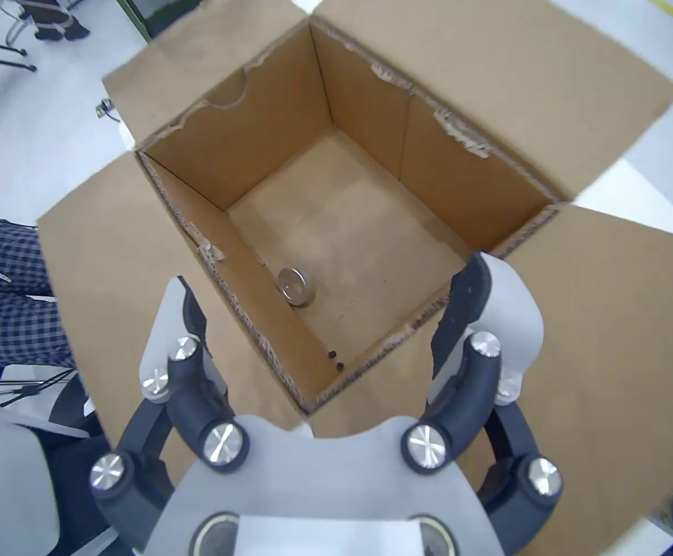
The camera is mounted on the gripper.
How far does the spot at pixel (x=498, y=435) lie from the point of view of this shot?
0.078 m
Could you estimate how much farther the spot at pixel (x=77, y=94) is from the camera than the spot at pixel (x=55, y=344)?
0.837 m
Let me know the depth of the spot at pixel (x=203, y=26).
0.268 m
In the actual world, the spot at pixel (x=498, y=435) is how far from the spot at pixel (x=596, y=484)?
0.121 m
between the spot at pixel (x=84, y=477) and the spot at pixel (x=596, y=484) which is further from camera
the spot at pixel (x=84, y=477)
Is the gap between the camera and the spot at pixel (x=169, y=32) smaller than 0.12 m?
no
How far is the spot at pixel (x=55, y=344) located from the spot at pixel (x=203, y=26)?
0.722 m
